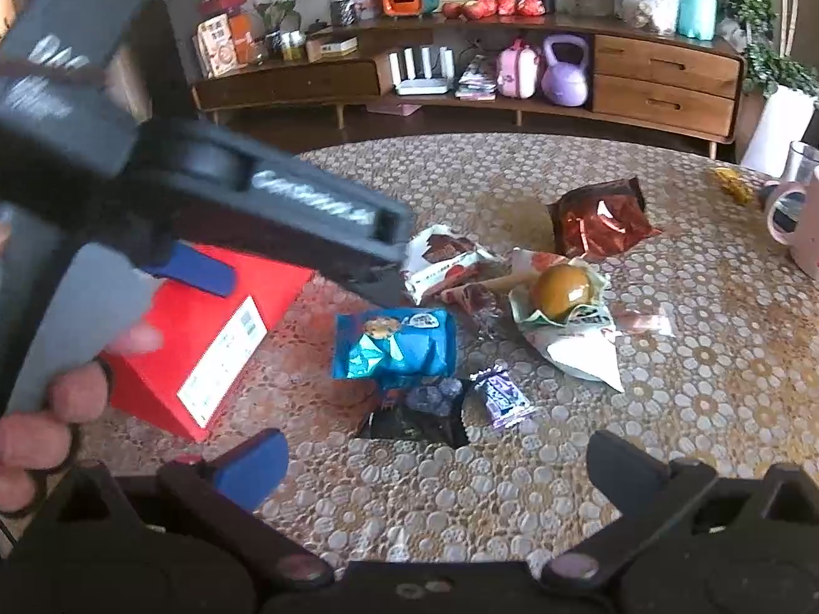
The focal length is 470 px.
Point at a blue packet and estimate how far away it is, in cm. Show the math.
Position in the image: (392, 346)
Edge pixels: (335, 349), (456, 349)
Apparent span = 456 - 335 = 121 px
True span ≈ 7.9 cm
Depth = focal length * true span / apparent span = 470 * 7.9 / 121 = 30.7 cm
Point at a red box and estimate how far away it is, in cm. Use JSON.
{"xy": [192, 318], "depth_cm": 27.2}
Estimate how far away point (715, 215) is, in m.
0.425
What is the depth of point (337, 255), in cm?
13.2
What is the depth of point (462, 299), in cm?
33.3
